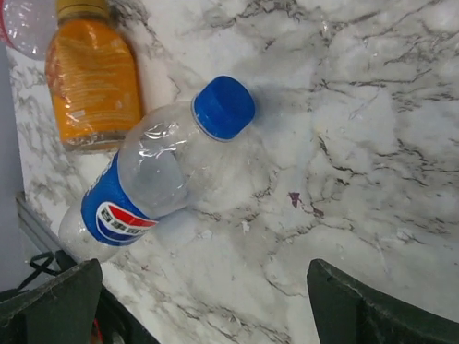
What's the camera depth reading for the bottle at x=172, y=159 in inches? Don't use digits.
nine inches

Tell me if the bottle at x=172, y=159 would slide into a 1 inch opening without touching the sides.
no

